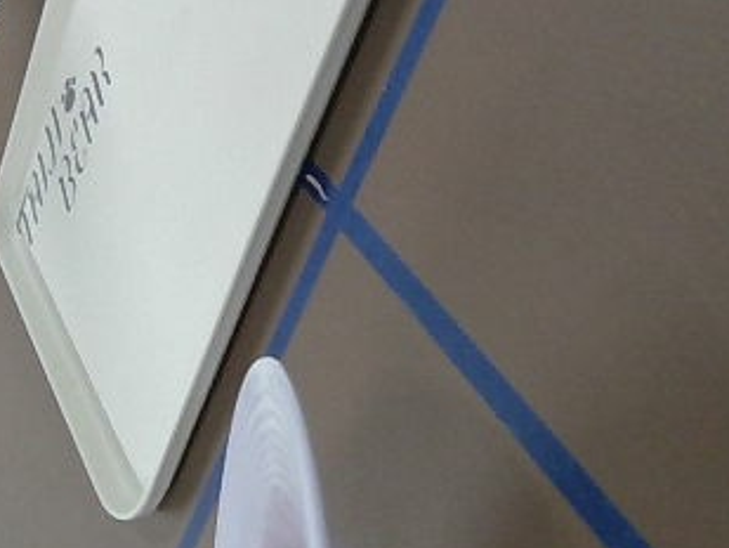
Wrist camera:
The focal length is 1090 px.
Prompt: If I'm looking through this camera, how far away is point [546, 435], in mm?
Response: 291 mm

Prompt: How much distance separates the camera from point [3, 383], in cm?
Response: 62.6 cm

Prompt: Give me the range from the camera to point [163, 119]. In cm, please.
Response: 47.7 cm

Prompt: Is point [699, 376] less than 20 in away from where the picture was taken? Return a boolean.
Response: true

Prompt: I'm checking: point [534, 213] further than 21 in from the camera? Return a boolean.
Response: false

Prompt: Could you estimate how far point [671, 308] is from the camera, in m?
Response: 0.264 m

